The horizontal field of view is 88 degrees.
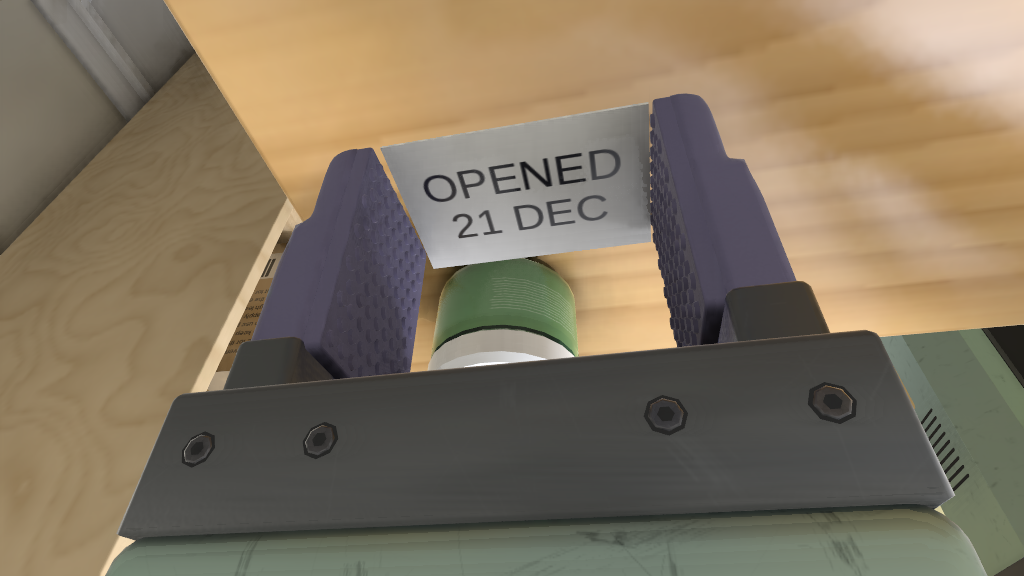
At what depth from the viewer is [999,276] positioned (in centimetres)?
25.3

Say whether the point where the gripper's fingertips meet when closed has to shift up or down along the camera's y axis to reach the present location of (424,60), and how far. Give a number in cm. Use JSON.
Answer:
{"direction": "up", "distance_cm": 5.4}

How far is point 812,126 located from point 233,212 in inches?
22.98

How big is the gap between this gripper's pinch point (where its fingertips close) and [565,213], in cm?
1.4

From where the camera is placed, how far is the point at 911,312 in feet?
0.897

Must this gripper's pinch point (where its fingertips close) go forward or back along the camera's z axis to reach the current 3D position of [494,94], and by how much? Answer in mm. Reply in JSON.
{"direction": "forward", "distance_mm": 63}

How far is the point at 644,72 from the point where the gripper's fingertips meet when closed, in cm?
8.6

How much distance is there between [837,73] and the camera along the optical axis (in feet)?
0.601

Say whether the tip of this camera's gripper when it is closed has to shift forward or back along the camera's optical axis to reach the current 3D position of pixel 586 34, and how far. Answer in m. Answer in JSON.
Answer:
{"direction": "forward", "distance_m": 0.047}

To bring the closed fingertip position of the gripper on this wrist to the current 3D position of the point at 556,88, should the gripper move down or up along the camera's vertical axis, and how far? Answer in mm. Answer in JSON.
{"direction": "up", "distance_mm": 47}

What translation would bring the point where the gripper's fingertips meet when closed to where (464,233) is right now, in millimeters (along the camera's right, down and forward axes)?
(-15, 10, 12)

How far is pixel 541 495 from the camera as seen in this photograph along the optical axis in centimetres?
5.9

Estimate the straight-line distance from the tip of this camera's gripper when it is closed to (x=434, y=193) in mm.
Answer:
22

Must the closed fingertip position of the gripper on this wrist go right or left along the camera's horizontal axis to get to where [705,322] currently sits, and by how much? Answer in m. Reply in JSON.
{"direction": "right", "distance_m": 0.027}

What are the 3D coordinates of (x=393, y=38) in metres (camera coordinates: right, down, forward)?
(-0.039, -0.083, 0.179)

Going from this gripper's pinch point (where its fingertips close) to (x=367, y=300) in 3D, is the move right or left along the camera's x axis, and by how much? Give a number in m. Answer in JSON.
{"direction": "left", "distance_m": 0.032}

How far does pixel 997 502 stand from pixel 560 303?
2.206ft

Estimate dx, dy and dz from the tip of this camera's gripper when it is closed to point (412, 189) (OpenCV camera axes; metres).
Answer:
(-0.027, 0.000, 0.002)

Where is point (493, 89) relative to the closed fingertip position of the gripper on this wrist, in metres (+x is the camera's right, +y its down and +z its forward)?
(-0.009, -0.047, 0.062)

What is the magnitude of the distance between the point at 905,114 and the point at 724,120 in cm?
6.4
